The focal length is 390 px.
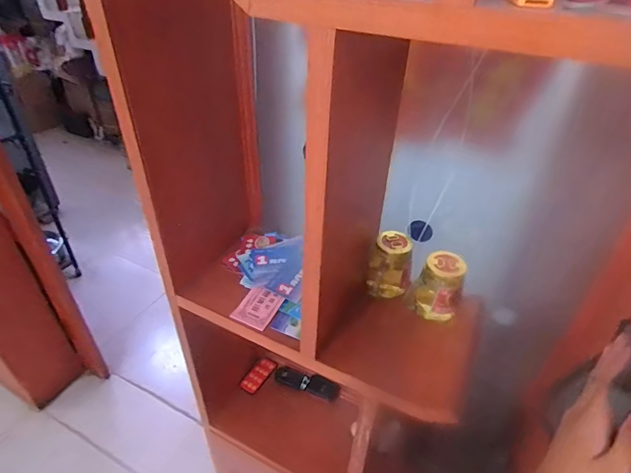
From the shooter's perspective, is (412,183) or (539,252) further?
(412,183)

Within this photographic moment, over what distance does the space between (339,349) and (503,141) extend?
1.089 ft

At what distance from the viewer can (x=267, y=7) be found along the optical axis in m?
0.28

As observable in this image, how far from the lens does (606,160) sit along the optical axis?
0.42 metres

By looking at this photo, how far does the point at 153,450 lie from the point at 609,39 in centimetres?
224.2

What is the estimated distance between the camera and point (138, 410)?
197.2 cm

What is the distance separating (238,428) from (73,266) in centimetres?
216.9

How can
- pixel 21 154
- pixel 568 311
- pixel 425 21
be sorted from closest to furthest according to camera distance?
pixel 425 21
pixel 568 311
pixel 21 154

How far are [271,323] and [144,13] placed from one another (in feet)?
1.26

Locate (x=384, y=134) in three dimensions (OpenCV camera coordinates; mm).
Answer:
(85, -125, 483)

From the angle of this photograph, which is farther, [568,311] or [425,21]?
[568,311]

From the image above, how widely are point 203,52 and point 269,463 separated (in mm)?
894

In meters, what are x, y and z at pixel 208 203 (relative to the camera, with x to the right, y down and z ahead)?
(-0.179, -0.056, 0.656)

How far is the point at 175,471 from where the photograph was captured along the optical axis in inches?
63.90

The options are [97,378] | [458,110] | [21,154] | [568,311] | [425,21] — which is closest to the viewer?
[425,21]

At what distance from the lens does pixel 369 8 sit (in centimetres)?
24.7

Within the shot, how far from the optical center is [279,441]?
90.8 cm

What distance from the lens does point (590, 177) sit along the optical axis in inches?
17.27

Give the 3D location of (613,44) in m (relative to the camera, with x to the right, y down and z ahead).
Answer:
(0.163, -0.105, 0.215)

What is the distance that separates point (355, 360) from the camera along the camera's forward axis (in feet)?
1.63

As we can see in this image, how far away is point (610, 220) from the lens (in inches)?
17.32

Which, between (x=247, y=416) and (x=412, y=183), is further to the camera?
(x=247, y=416)

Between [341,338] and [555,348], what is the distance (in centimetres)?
27.7
